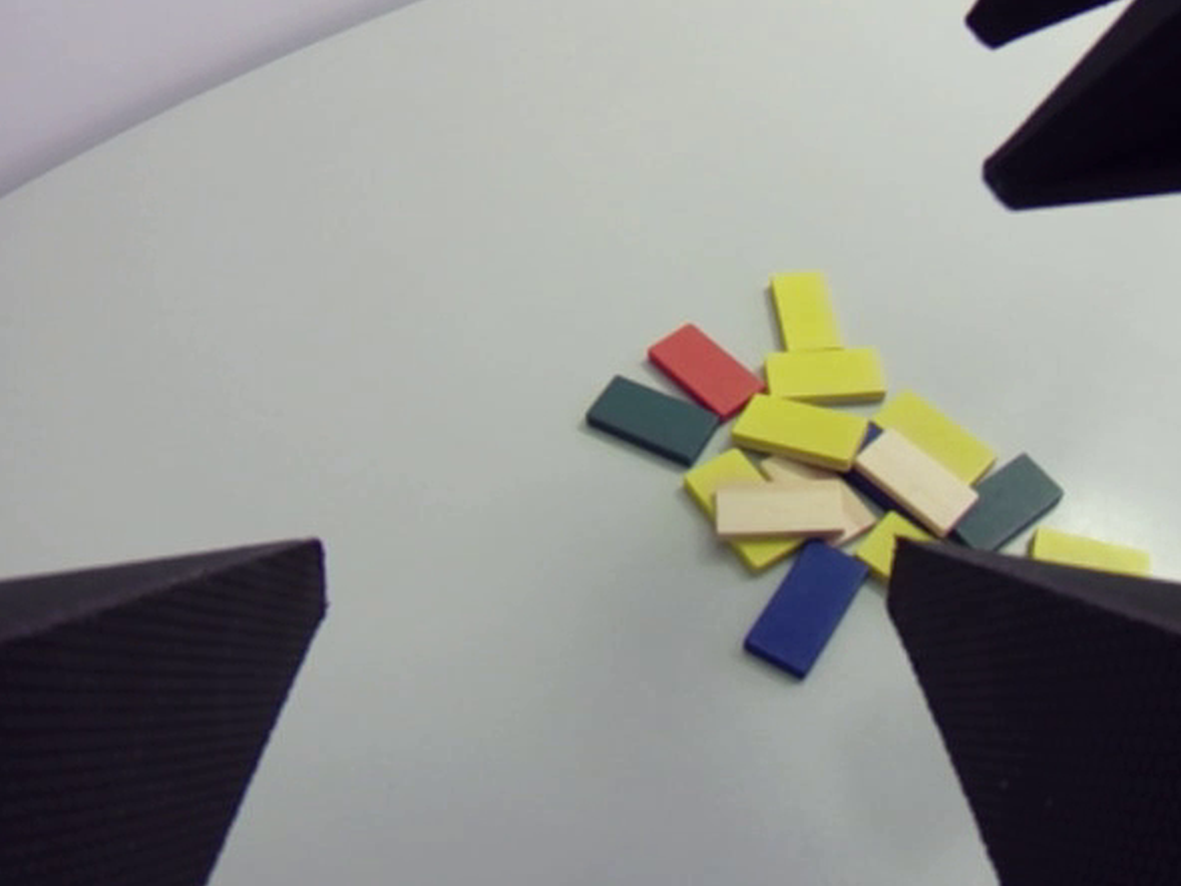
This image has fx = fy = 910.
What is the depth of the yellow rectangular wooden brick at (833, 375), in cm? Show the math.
Actual span ≈ 4.3 cm
Endpoints: (766, 375), (883, 375)
Apparent span = 883 − 766 = 117 px
Distance = focal length × actual span / apparent span = 910 × 4.3 / 117 = 33.4 cm
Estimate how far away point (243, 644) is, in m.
0.085
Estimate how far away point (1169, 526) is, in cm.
26.3
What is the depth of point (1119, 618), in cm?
6.4
